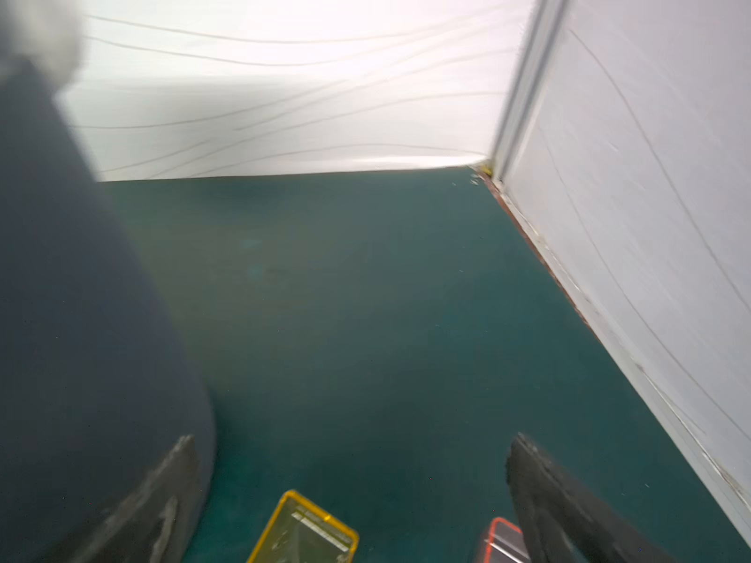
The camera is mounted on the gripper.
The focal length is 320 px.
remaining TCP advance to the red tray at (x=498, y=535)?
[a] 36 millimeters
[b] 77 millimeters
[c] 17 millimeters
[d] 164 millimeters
a

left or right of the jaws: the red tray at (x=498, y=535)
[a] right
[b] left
a

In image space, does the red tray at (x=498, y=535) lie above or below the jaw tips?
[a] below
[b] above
a

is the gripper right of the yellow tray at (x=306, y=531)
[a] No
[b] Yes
b

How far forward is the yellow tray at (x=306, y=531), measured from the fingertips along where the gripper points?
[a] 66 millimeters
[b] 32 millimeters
b

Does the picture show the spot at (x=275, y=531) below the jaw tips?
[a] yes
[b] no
a

